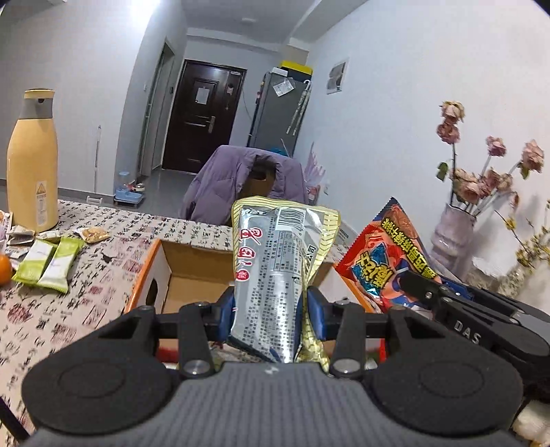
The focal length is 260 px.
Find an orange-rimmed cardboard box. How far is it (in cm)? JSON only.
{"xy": [178, 275], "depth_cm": 43.3}
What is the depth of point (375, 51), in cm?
145.8
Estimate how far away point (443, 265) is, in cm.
71.2
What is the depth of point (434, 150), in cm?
96.4
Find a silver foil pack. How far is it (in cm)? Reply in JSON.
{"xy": [279, 241], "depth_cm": 16.0}
